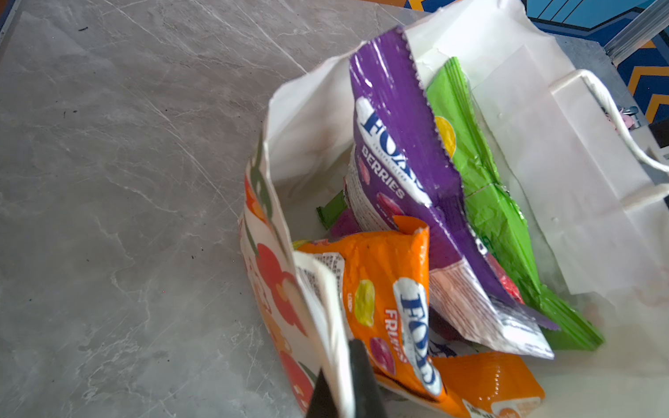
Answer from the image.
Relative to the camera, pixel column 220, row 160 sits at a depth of 37.4 cm.
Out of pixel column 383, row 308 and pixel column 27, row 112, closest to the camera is pixel column 383, row 308.
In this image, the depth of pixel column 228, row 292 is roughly 32.5 cm.
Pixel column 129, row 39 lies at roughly 40.7 cm from the camera.
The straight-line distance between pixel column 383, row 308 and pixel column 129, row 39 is 49.1 cm.
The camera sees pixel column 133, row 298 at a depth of 30.7 cm.
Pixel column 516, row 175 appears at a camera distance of 17.2 cm.
